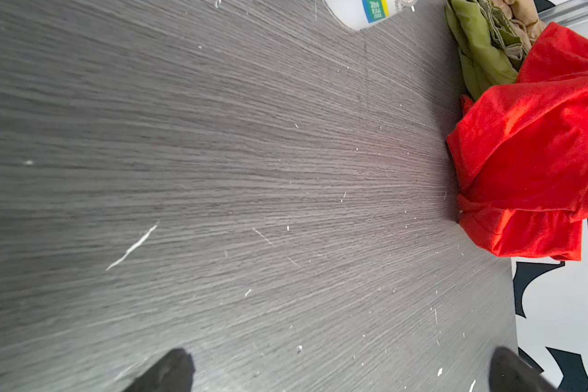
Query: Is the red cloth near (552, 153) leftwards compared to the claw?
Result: nope
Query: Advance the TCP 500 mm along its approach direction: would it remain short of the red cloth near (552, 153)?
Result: nope
